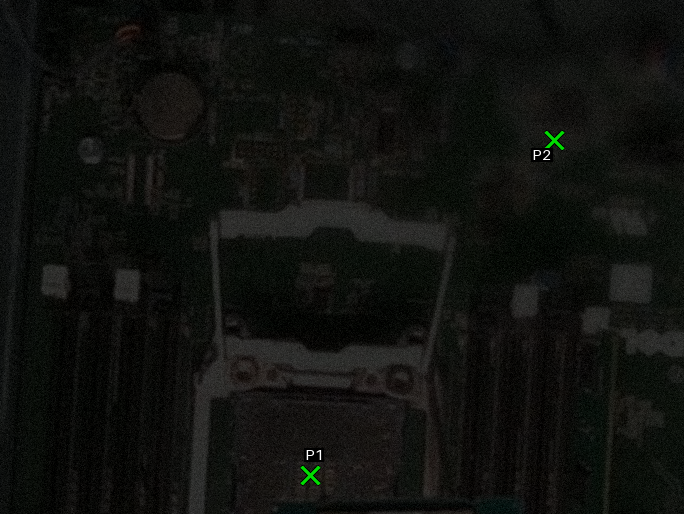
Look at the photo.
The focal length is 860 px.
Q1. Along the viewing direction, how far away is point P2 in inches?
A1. 10.5 inches

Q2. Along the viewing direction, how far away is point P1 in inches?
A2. 9.9 inches

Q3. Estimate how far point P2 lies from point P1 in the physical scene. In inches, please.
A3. 5.0 inches

